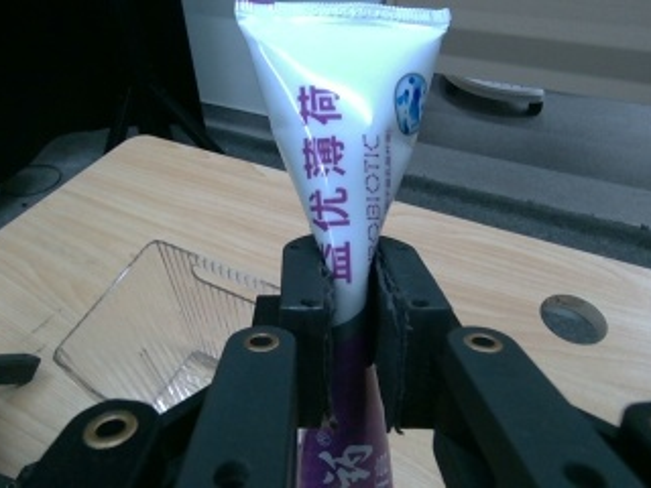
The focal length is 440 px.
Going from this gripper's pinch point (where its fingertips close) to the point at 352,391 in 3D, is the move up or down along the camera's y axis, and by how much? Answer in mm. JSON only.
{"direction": "down", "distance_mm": 25}

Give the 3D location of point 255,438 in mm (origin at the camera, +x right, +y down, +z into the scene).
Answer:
(-8, 22, 51)

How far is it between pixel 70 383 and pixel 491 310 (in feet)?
1.128

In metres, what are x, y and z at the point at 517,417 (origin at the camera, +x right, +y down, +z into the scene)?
(0.023, 0.021, 0.055)

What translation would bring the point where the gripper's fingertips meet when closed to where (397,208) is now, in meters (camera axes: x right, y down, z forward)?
(0.071, -0.044, 0.356)

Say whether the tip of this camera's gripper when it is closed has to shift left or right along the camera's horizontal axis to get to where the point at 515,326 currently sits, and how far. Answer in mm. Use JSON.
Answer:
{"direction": "right", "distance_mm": 150}

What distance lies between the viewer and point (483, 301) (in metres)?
0.382

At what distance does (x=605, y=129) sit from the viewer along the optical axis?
162.9 centimetres

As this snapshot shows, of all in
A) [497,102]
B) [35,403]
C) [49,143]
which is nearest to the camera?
[35,403]

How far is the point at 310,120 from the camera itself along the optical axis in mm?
79

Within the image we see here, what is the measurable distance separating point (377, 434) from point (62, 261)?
1.391 ft

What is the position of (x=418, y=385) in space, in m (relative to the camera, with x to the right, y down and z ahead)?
(0.016, 0.025, 0.079)

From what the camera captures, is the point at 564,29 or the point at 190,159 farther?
the point at 564,29

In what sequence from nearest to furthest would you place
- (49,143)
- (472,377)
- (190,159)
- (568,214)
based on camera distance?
(472,377) < (190,159) < (568,214) < (49,143)

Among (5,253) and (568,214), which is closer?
(5,253)

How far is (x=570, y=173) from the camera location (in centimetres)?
144.8

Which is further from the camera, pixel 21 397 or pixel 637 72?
pixel 637 72

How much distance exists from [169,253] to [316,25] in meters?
0.224

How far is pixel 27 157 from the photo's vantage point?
1451 mm

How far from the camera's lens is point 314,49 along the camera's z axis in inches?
3.04

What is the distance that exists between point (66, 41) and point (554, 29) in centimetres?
145.3

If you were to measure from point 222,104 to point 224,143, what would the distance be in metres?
0.162

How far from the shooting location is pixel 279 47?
77mm

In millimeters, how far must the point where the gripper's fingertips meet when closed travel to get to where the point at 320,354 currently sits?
38

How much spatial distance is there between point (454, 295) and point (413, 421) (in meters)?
0.320

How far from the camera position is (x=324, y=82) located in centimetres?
7.7

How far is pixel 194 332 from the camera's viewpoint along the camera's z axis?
328 millimetres
